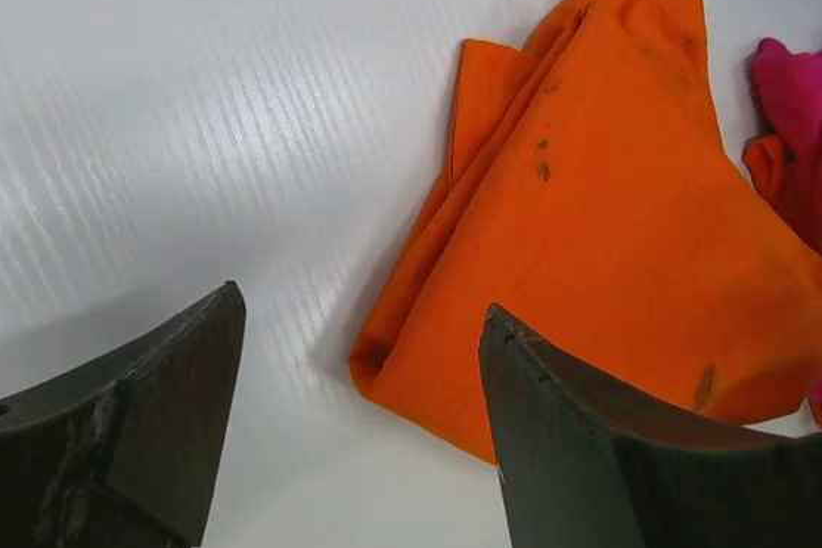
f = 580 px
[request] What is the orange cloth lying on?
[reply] The orange cloth is lying on a pale, smooth surface.
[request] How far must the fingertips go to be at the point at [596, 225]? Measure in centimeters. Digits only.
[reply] 12.5
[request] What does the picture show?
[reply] A dark two-fingered gripper is above a pale surface with a folded orange cloth that has dark stains, and some pink fabric is at the right edge.
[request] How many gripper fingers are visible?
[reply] Two gripper fingers are visible.
